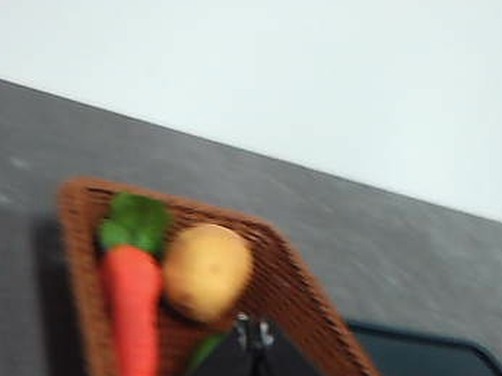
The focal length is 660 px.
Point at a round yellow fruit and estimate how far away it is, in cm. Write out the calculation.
Location: (209, 260)
Edge pixels: (169, 247), (240, 293)
Size in the image = √((240 - 169)² + (293 - 247)²) = 85 px
True size ≈ 6.0 cm
Distance = focal length × true size / size in the image = 660 × 6.0 / 85 = 46.6 cm
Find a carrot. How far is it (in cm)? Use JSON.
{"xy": [132, 277], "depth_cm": 43.3}
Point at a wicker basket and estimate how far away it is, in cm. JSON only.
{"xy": [283, 292], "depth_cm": 51.6}
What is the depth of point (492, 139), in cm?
106.7
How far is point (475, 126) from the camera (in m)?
1.040
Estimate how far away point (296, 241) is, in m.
0.729
